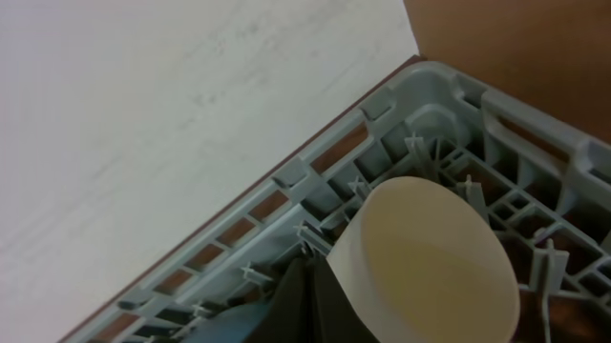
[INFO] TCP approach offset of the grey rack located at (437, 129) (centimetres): 22.2
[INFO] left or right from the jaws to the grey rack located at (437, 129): right
